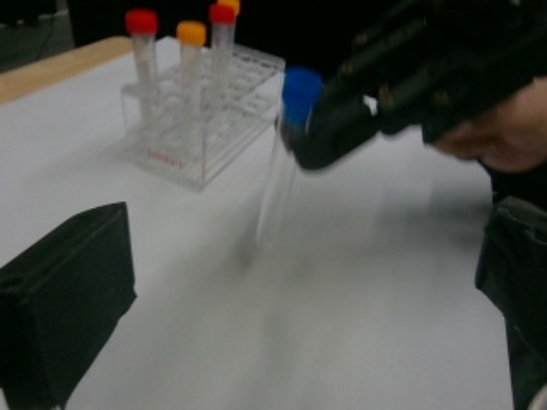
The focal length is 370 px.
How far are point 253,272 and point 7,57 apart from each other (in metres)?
2.121

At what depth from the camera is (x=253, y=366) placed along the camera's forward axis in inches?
8.50

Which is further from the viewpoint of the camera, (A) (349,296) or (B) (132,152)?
(B) (132,152)

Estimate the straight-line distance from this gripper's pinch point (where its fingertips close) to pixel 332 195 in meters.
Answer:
0.241

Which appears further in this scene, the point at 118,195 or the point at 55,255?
the point at 118,195

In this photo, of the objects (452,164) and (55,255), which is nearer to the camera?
(55,255)

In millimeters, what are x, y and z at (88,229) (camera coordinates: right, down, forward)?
(-37, 5, 74)

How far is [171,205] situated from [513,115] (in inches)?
9.50

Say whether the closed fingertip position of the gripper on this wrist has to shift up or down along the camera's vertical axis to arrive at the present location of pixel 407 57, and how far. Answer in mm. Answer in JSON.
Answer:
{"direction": "up", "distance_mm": 85}

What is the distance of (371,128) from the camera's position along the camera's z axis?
17.3cm

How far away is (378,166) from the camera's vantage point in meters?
0.400

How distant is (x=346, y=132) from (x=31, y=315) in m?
0.144

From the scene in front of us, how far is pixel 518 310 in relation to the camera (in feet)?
0.257

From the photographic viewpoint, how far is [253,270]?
269mm

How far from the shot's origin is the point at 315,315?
0.248 meters

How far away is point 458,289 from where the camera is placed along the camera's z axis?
285 mm

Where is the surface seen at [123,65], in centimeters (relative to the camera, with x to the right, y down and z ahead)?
(-20.1, -18.7, 49.4)

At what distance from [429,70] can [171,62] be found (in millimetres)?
439

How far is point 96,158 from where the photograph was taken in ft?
1.109

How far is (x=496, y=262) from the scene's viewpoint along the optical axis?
84mm

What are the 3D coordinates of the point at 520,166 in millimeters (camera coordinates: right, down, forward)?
(159, -25, 239)

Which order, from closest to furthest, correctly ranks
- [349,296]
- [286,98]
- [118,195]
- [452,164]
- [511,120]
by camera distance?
[286,98] < [511,120] < [349,296] < [118,195] < [452,164]

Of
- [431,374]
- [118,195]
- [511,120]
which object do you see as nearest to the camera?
[511,120]

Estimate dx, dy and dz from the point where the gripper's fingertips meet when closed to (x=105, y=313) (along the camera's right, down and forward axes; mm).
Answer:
(-44, 15, -35)

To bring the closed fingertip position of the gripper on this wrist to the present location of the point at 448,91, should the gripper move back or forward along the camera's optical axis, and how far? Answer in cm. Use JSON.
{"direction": "forward", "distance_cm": 4.6}

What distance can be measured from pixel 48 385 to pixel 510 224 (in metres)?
0.094

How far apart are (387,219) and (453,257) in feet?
0.205
